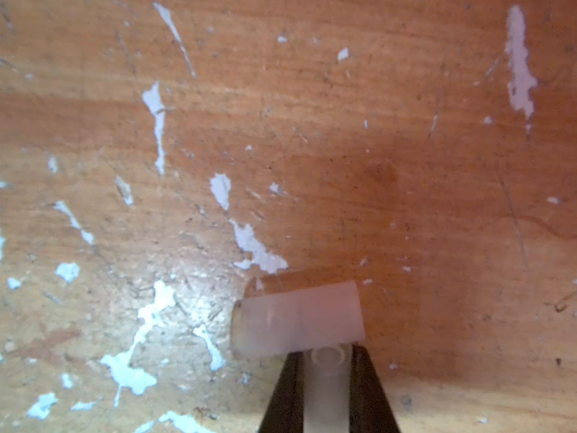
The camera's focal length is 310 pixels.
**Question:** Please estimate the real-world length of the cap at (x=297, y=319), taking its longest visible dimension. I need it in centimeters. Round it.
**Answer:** 4 centimeters.

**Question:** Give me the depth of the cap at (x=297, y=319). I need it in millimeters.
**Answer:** It's about 86 millimeters away.

